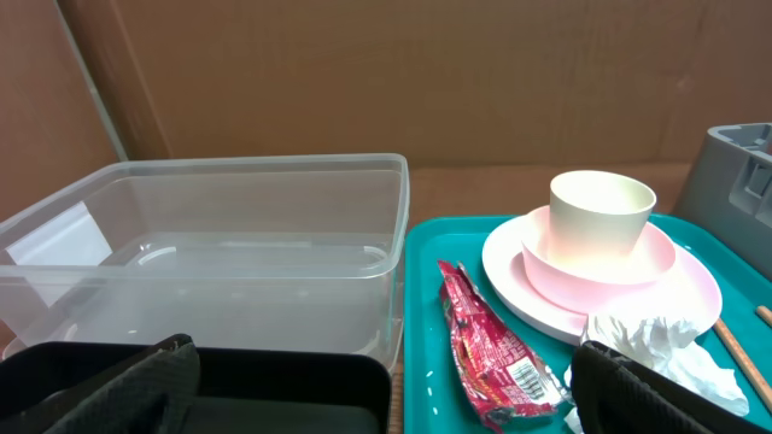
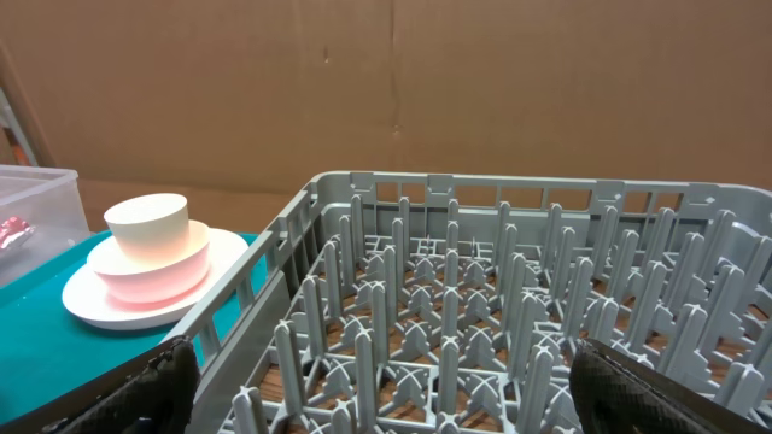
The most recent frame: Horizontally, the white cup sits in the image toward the left.
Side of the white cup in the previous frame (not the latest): right.
